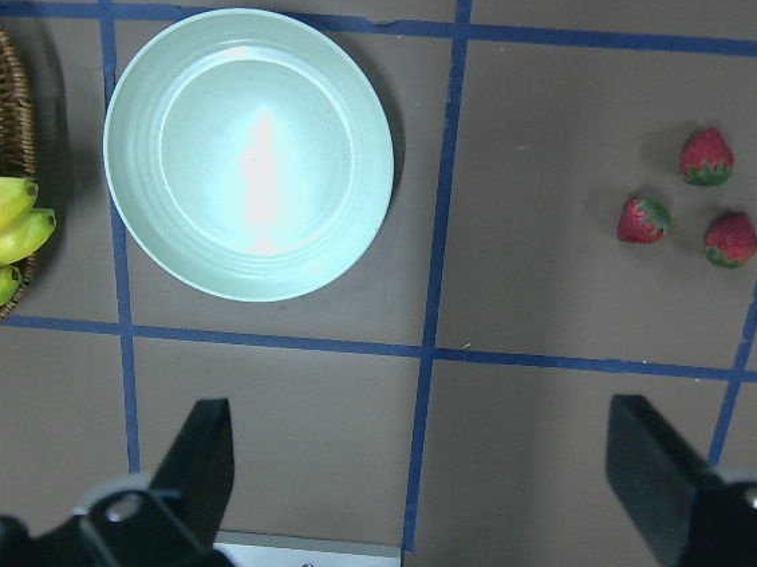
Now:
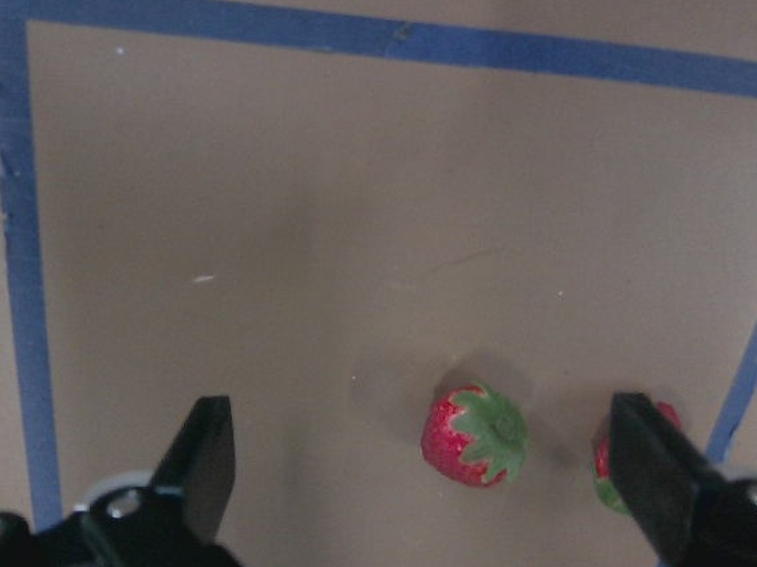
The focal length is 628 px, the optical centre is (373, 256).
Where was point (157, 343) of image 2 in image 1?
[499, 178]
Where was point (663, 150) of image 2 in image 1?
[732, 83]
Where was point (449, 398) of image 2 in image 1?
[633, 201]
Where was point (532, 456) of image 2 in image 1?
[673, 245]
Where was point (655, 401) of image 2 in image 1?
[738, 215]
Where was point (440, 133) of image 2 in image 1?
[629, 78]
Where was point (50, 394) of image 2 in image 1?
[449, 203]
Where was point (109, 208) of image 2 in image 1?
[488, 115]
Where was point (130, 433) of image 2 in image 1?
[480, 225]
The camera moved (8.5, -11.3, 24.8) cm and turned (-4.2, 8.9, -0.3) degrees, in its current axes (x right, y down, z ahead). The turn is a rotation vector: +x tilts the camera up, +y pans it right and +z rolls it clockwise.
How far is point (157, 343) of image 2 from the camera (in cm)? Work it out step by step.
Same point in image 1: (499, 178)
Lens distortion: small
Corrected for the turn = (499, 178) rotated by (4.2, -8.9, 0.3) degrees = (401, 133)
Disparity in x = 401 - 157 = 244 px
Pixels from centre = 401 - 373 = 28 px
Depth = (focal length · move right - pixels from centre · move ahead) / disparity = (628 · 8.5 - 28 · 24.8) / 244 = (5338 - 694.4) / 244 = 4643.6 / 244 = 19.0 cm
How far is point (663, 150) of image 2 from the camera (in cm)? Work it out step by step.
Same point in image 1: (732, 83)
Lens distortion: small
Corrected for the turn = (732, 83) rotated by (4.2, -8.9, 0.3) degrees = (619, 48)
Disparity in y = 48 - 150 = -102 px
Pixels from centre = 48 - 256 = -208 px
Depth = (focal length · move down - pixels from centre · move ahead) / disparity = (628 · (-11.3) - (-208) · 24.8) / (-102) = (-7096.4 - (-5158.4)) / (-102) = -1938 / (-102) = 19.0 cm
